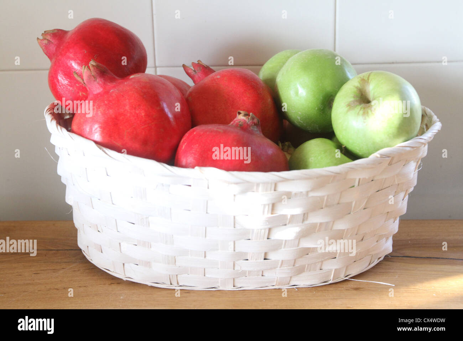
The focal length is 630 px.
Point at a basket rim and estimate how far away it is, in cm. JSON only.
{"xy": [252, 176], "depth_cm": 49.5}
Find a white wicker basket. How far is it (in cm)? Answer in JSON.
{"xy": [234, 215], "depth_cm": 51.4}
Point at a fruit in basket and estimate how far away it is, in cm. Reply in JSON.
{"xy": [133, 113], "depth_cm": 54.0}
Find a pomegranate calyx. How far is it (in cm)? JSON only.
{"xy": [197, 71], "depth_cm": 67.4}
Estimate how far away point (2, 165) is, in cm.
78.8
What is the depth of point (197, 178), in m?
0.502
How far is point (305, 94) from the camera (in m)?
0.606
